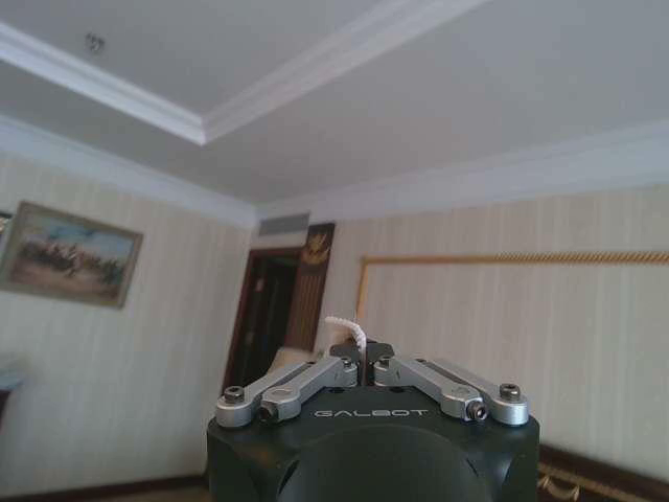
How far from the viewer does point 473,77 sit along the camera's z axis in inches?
60.79

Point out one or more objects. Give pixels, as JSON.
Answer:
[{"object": "clothes", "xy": [360, 337]}]

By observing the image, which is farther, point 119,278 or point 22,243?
point 119,278

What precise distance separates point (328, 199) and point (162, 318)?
1687mm

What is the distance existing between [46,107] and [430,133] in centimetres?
223.5

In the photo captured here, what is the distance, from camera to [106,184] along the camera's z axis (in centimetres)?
312.0

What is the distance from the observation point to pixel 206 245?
3.659 meters

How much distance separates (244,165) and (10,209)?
1572mm

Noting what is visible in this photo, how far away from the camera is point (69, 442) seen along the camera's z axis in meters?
2.929

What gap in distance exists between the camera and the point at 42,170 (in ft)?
9.348

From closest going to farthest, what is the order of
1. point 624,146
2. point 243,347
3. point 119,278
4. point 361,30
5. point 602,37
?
point 602,37 < point 361,30 < point 624,146 < point 119,278 < point 243,347

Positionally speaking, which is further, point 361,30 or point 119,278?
point 119,278

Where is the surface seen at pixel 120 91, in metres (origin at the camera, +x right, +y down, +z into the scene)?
(-1.192, -0.911, 2.250)

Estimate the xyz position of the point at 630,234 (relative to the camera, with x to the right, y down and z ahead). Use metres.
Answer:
(1.189, -0.089, 1.654)

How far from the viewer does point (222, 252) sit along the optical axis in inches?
147.91

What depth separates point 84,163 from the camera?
3025 millimetres

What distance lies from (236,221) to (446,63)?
2.751 metres

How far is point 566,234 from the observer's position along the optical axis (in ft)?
6.028
